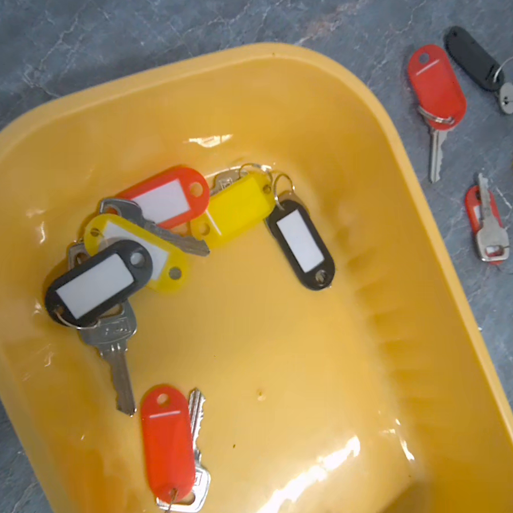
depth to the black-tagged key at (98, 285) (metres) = 0.17
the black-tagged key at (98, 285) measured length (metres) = 0.05
